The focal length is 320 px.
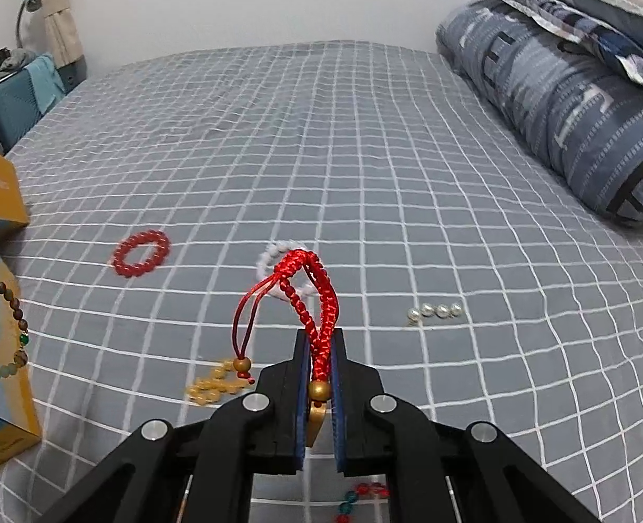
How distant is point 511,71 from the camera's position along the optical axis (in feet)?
1.739

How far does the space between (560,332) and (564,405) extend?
80 millimetres

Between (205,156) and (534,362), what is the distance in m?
0.557

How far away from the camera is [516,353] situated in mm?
253

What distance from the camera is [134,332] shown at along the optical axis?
10.49 inches

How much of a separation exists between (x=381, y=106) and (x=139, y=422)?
29.15 inches

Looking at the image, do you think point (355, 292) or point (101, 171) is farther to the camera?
point (101, 171)

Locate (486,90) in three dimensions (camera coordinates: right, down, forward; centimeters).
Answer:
(43.5, -45.3, 69.1)

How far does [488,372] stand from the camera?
244mm

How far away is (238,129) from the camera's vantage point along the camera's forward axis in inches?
23.29

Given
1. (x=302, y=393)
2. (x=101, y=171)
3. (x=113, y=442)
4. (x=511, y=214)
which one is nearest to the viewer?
(x=302, y=393)

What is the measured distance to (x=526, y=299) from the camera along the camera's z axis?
0.956 ft

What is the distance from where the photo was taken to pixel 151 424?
66 millimetres

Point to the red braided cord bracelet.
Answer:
(308, 297)

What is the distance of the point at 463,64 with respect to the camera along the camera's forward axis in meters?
0.773

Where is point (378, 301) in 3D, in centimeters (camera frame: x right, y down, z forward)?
(5.3, 3.7, 29.8)

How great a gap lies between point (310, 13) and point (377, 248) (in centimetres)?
97.6

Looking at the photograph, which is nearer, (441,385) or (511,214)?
(441,385)
